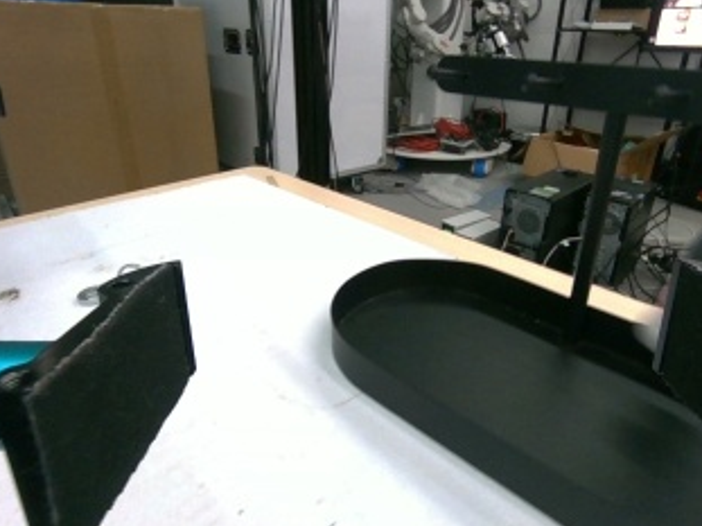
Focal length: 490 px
Input: Give me the depth of point [141, 55].
[a] 1.79 metres
[b] 2.86 metres
Output: [a]
Input: Say how far point [423, 147] is from point [398, 263].
[a] 2.65 metres
[b] 5.19 metres
Output: [a]
Input: Am I right that point [527, 127] is closer to the camera than point [360, 434], or not?
[a] Yes
[b] No
Output: [b]
Input: Measure point [360, 434] to point [141, 55], straight line.
[a] 1.26 metres
[b] 1.89 metres
[c] 0.83 metres
[d] 2.85 metres
Output: [b]
Input: Point [615, 23] from point [527, 127], distance?
[a] 1.27 metres
[b] 0.85 metres
Output: [b]
Input: i need the depth for point [423, 147]
[a] 7.76 metres
[b] 2.93 metres
[c] 12.63 metres
[d] 4.77 metres
Output: [b]
Input: Is it point [159, 174] or point [615, 23] that's farther from the camera?
[a] point [615, 23]
[b] point [159, 174]
Output: [a]
Input: Where along the depth axis is point [398, 263], counting from the camera?
[a] 0.41 metres
[b] 1.07 metres
[c] 0.66 metres
Output: [a]
